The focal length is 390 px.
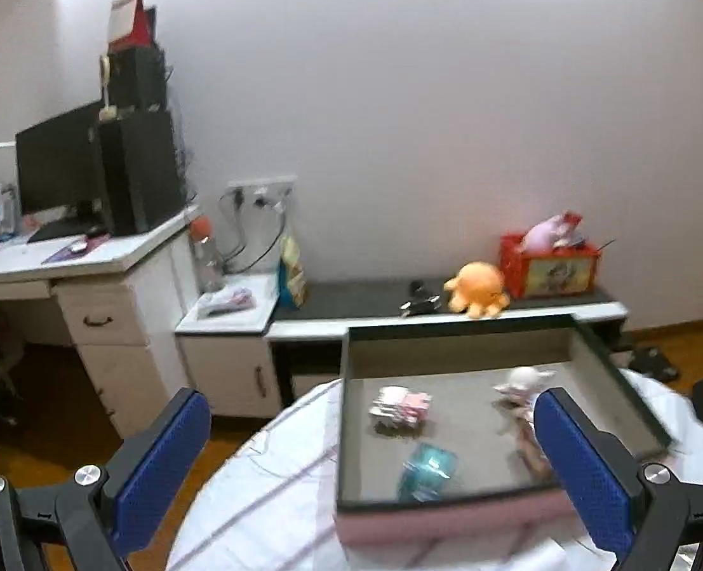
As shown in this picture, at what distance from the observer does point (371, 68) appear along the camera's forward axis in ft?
3.780

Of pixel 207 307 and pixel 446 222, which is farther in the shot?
pixel 446 222

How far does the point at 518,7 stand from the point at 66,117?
1665 mm

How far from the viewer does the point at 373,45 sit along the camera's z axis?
3.666 feet

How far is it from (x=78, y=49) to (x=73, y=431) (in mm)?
1568

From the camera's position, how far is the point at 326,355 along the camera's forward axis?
1.187 meters

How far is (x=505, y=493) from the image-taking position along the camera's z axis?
0.746 ft

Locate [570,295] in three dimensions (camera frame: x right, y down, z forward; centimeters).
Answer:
(76.4, 3.9, 121.8)

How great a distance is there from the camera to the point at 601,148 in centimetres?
121.8

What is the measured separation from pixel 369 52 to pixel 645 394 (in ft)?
4.015

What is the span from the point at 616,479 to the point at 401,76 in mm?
1326

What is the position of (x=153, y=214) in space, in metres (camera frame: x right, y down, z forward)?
(-0.619, -0.216, 1.097)

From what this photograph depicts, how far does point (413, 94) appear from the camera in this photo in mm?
1185

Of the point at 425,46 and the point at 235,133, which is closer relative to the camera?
the point at 425,46

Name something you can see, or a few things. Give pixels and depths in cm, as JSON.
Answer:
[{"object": "low dark cabinet", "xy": [366, 298], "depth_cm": 132.1}, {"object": "shallow dark-rimmed tray", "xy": [461, 330], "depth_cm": 43.8}, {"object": "pink box", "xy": [442, 527], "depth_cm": 24.0}, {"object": "round bench", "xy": [277, 502], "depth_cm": 29.1}, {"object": "teal packet", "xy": [429, 470], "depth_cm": 26.3}, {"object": "white desk", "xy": [61, 267], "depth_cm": 87.2}]

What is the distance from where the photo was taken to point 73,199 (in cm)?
116.3

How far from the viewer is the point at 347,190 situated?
1326mm
